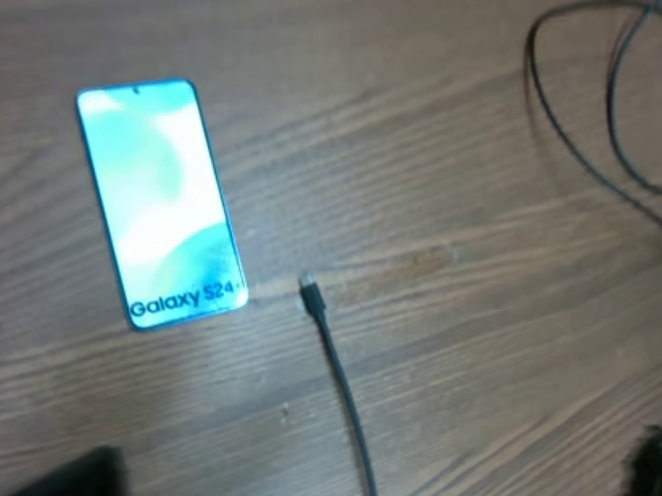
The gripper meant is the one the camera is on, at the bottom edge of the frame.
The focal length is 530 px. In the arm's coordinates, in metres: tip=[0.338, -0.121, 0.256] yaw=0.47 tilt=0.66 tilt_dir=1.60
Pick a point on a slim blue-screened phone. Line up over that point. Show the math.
Slim blue-screened phone: at (161, 203)
Where the gripper would land: (235, 389)
Offset right in the picture ≈ -0.052 m
Offset up in the picture ≈ 0.117 m
Picture right, in the arm's axes = (cos(yaw), sin(yaw)) = (cos(0.47), sin(0.47)) = (0.892, 0.453)
Picture up, in the arm's axes = (-sin(yaw), cos(yaw)) = (-0.453, 0.892)
Move = offset right × picture right + offset up × picture up = -0.052 × (0.892, 0.453) + 0.117 × (-0.453, 0.892) = (-0.099, 0.081) m
New position = tip + move = (0.338, -0.121) + (-0.099, 0.081) = (0.239, -0.040) m
Distance to move = √((-0.099)² + 0.081²) = 0.128 m
Lined up before the move (within 0.02 m)? 0.128 ≥ 0.02, so no
